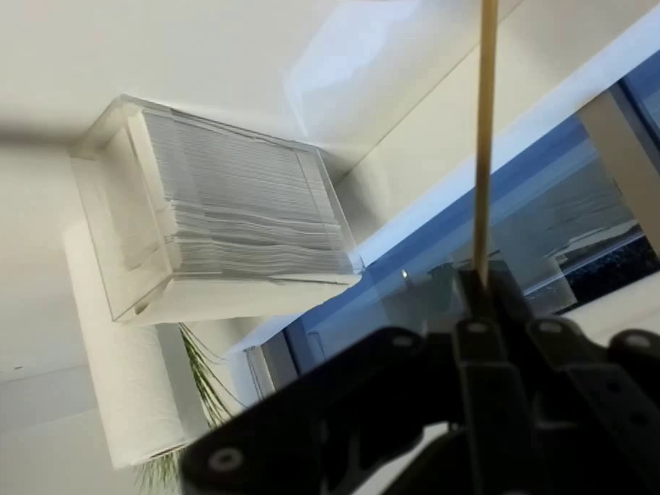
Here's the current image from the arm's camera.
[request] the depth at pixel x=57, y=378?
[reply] 49.1 in
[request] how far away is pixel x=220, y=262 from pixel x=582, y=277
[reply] 31.5 in
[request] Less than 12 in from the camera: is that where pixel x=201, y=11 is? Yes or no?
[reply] No
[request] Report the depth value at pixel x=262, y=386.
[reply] 48.4 in
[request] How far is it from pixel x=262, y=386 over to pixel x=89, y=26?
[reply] 37.4 in
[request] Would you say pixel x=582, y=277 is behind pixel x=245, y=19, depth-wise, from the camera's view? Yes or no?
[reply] Yes
